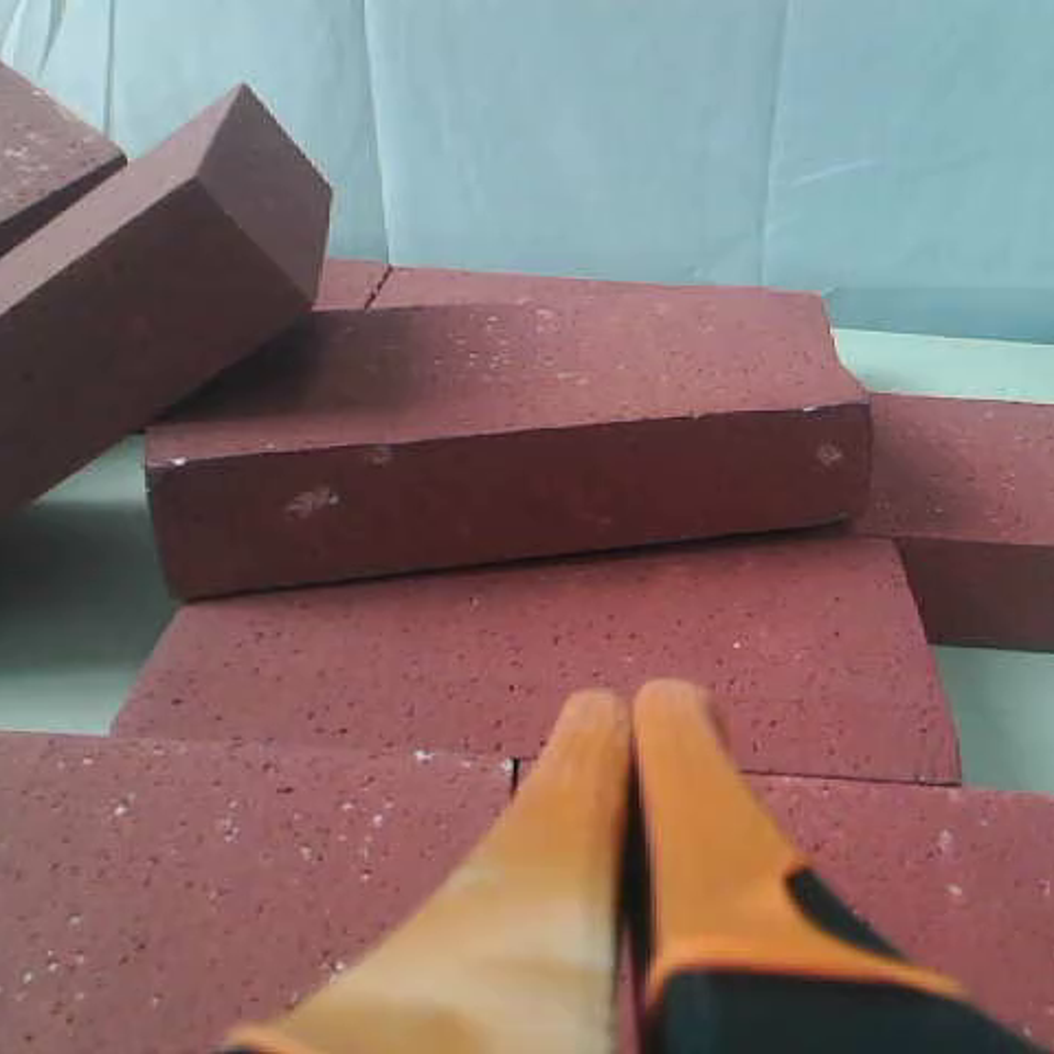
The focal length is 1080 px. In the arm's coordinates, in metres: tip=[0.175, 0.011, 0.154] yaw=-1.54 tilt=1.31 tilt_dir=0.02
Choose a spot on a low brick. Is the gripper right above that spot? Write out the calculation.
Low brick: pixel (800, 631)
Spot straight below the gripper: below the image
Error right in the image: about 0.059 m
Error up in the image: about 0.176 m
Image right, in the arm's axes = (cos(yaw), sin(yaw)) = (cos(-1.54), sin(-1.54)) = (0.031, -1.000)
Image up, in the arm's axes = (-sin(yaw), cos(yaw)) = (1.000, 0.031)
Move = error right * image right + error up * image up = 0.059 * (0.031, -1.000) + 0.176 * (1.000, 0.031) = (0.178, -0.054) m
Target = tip + move = (0.175, 0.011) + (0.178, -0.054) = (0.353, -0.043) m
Distance to move = sqrt(0.178^2 + (-0.054)^2) = 0.186 m
Lined up (within 0.02 m)? 0.186 >= 0.02, so no
